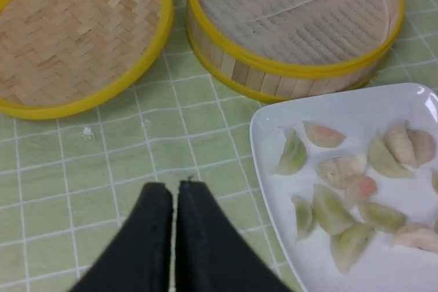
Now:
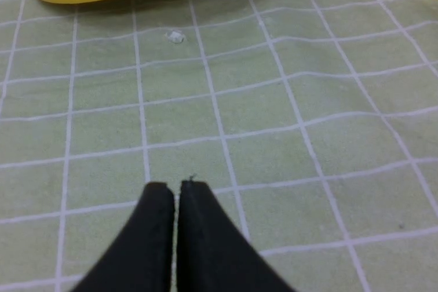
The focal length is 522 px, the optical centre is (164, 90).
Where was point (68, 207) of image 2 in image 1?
[30, 275]
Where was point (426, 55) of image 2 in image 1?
[238, 152]
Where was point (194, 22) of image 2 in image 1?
[99, 119]
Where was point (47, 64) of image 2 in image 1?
[0, 160]
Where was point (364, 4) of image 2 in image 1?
[208, 104]
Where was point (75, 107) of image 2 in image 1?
[24, 198]
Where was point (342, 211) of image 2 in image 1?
hidden
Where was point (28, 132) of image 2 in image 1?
out of view
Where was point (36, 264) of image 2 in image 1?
out of view
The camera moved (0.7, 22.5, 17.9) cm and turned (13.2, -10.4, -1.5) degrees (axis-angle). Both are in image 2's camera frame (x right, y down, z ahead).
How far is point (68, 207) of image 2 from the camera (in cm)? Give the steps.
Same point in image 1: (30, 275)
Lens distortion: small
Corrected for the turn = (30, 275) rotated by (-13.2, 10.4, 1.5) degrees = (111, 414)
Disparity in y = 414 - 207 = 207 px
Pixels from centre = 414 - 90 = 324 px
Depth = (focal length × move down - pixels from centre × move ahead) / disparity = (522 × 22.5 - 324 × 17.9) / 207 = (11745 - 5799.6) / 207 = 5945.4 / 207 = 28.7 cm
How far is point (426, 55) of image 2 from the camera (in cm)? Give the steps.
Same point in image 1: (238, 152)
Lens distortion: small
Corrected for the turn = (238, 152) rotated by (-13.2, 10.4, 1.5) degrees = (343, 289)
Disparity in y = 289 - 55 = 234 px
Pixels from centre = 289 - 90 = 199 px
Depth = (focal length × move down - pixels from centre × move ahead) / disparity = (522 × 22.5 - 199 × 17.9) / 234 = (11745 - 3562.1) / 234 = 8182.9 / 234 = 35.0 cm
